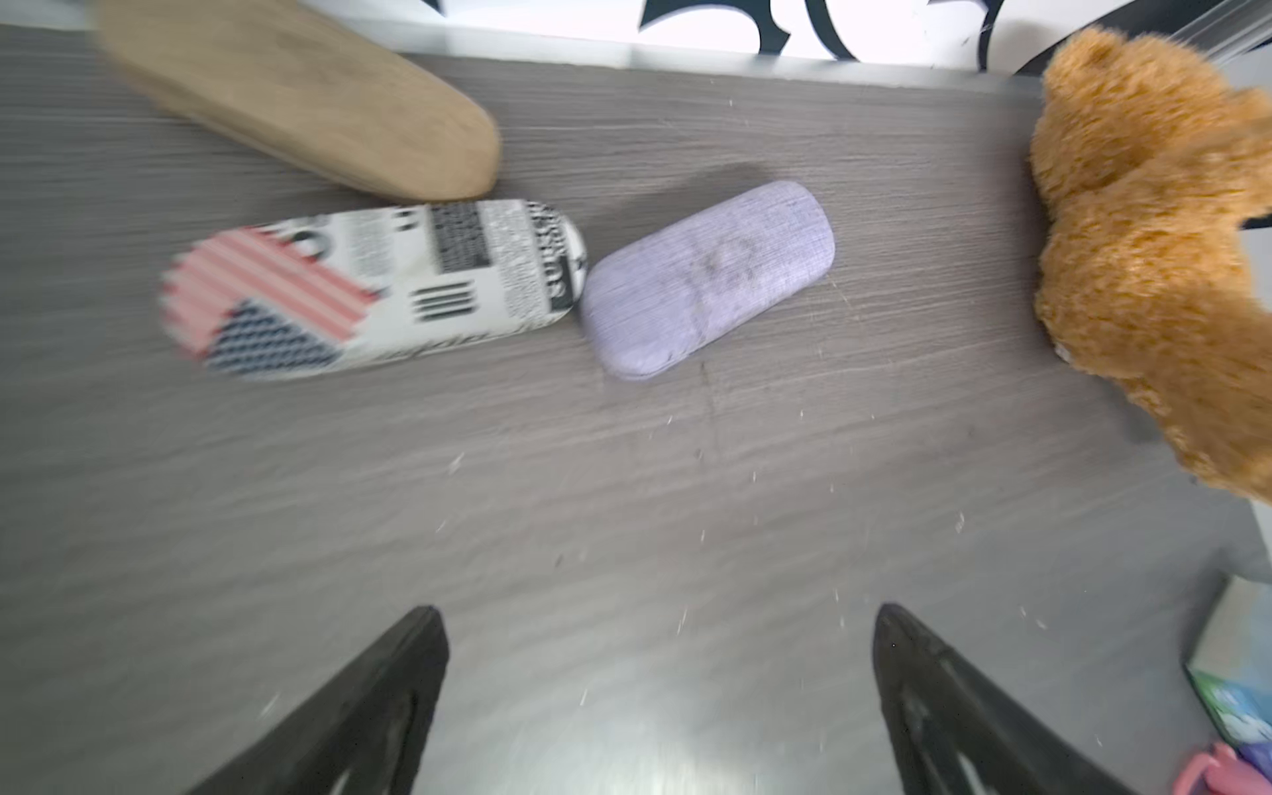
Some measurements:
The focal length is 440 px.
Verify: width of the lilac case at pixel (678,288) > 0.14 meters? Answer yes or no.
No
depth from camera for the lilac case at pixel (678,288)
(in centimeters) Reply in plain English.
The camera is separated from the lilac case at pixel (678,288) by 21.8 centimeters.
